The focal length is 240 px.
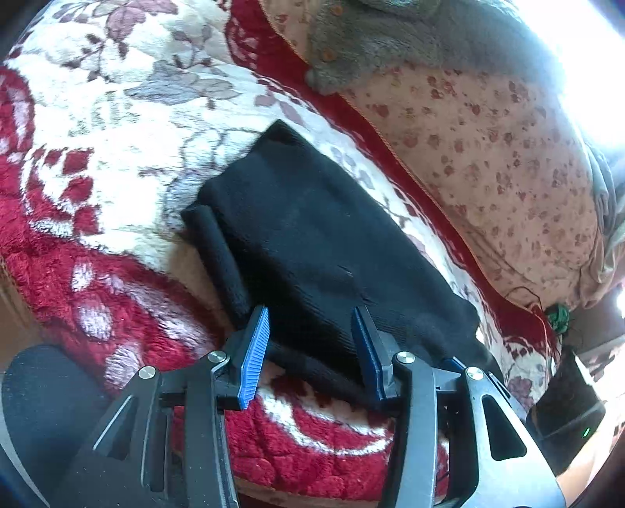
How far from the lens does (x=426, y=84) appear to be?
339mm

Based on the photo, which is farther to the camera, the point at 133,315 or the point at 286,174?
the point at 286,174

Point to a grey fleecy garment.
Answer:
(391, 43)

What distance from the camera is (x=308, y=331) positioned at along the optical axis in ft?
0.41

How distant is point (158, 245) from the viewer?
121mm

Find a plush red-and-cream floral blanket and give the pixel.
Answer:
(98,149)

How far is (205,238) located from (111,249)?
0.206ft

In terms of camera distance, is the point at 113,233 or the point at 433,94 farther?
the point at 433,94

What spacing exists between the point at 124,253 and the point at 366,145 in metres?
0.37

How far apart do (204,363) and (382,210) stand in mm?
171

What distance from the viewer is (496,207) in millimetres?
420

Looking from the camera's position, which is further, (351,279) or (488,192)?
(488,192)

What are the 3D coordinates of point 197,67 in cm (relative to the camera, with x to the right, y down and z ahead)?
(-15.0, -25.1, 22.1)

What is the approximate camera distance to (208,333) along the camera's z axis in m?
0.12

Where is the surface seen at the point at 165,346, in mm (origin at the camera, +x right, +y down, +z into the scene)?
(-74, 47, 101)

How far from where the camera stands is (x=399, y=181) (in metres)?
0.37

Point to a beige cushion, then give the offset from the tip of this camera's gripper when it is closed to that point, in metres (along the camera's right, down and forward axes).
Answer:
[488,164], offset (0.394, -0.234, 0.260)

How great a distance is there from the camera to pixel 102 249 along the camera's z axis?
3.91 inches

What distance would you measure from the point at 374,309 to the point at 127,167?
198mm

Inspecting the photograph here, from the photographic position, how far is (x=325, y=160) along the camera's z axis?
16.8cm
